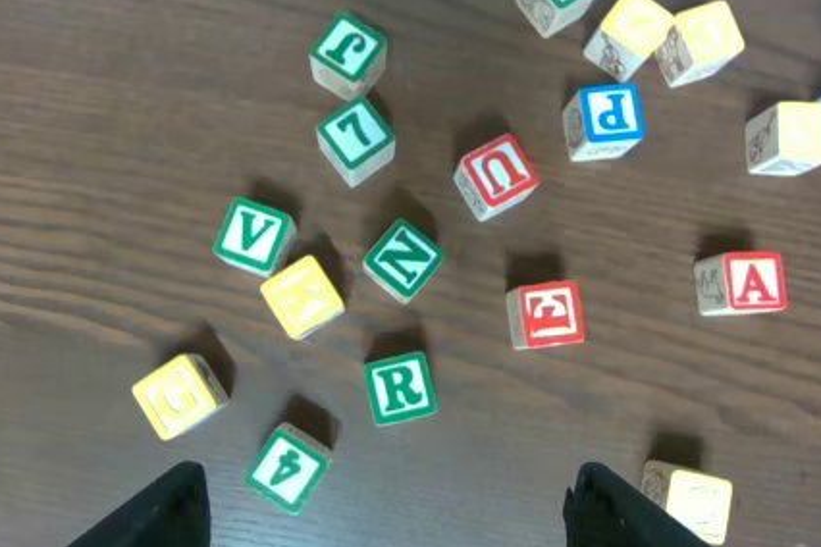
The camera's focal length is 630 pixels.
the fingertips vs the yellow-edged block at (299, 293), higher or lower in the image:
lower
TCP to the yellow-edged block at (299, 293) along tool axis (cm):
19.5
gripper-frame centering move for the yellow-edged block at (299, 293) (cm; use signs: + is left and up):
[+4.0, -6.7]
